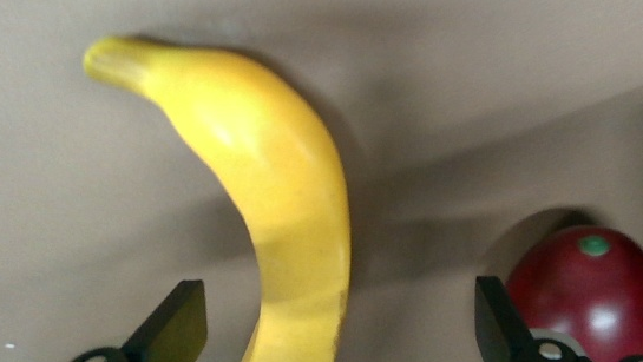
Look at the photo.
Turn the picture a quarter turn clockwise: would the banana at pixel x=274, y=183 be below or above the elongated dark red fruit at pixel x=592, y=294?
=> above
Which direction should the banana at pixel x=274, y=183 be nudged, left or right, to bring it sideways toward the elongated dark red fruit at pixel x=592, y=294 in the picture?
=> right
